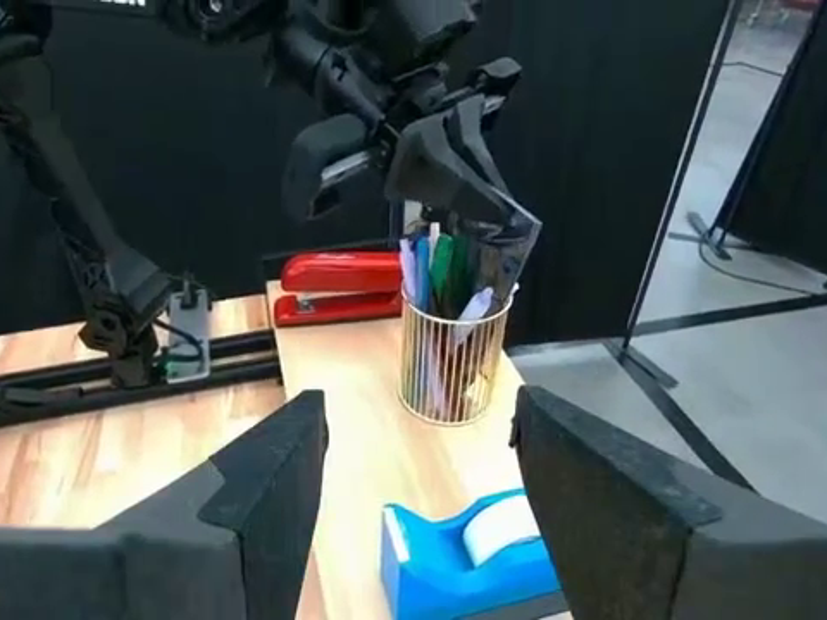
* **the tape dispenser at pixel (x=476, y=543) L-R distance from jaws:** Right 4.9 centimetres
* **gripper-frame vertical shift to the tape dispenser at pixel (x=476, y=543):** Down 16.7 centimetres
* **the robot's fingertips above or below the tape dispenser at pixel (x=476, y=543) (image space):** Above
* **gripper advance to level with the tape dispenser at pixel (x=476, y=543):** 14.3 centimetres
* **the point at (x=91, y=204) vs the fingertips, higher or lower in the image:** Higher
